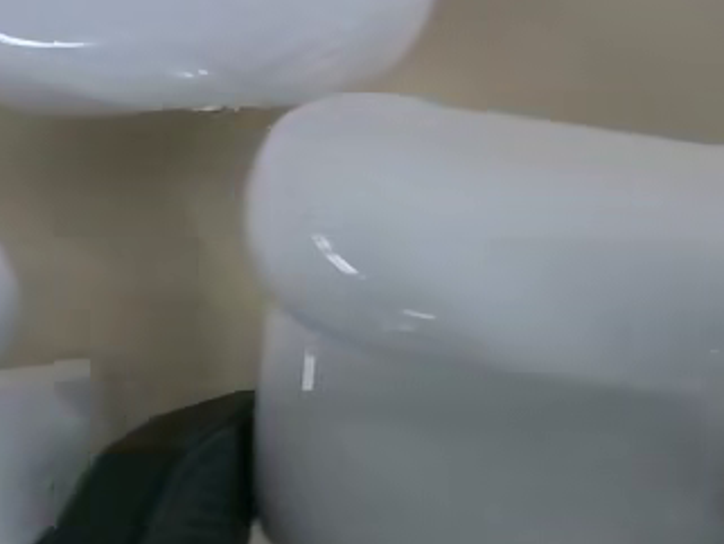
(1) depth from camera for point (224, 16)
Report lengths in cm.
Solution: Approx. 8.0 cm.
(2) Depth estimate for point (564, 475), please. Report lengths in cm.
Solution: Approx. 8.1 cm.
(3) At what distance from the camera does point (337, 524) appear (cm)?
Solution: Approx. 8.5 cm.
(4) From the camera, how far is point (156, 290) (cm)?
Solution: Approx. 9.8 cm.
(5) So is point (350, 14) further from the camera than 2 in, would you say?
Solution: Yes.
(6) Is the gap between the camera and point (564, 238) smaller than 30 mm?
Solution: No.
